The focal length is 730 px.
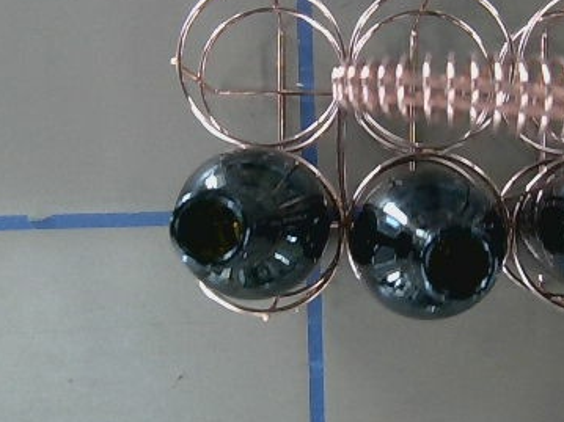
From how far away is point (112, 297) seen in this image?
512 mm

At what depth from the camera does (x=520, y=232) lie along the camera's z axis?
0.381 meters

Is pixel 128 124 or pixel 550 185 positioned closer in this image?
pixel 550 185

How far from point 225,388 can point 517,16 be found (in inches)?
12.66

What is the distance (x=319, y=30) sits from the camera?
0.490 metres

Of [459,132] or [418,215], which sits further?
[459,132]

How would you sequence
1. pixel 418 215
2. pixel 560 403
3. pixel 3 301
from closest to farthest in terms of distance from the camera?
pixel 418 215
pixel 560 403
pixel 3 301

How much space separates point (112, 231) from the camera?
1.673ft

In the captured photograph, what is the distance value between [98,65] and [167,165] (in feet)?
0.262

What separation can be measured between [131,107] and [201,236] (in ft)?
0.926

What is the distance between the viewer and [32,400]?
521 mm

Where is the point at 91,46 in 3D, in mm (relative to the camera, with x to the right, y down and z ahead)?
(-124, -109, 506)

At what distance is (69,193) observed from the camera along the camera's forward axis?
0.512 m

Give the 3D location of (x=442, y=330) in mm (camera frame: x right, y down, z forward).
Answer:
(109, 82, 487)

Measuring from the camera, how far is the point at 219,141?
0.500 metres

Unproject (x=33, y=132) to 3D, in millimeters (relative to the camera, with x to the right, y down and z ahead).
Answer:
(-164, -52, 513)

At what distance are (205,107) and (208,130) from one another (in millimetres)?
16

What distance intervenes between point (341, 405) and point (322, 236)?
0.664 ft

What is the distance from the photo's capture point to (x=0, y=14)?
0.511 metres

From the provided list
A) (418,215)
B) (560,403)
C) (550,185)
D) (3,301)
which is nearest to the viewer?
(418,215)

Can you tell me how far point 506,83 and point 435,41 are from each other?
1.098ft

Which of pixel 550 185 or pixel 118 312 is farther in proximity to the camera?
pixel 118 312

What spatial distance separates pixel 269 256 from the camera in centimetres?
31.0
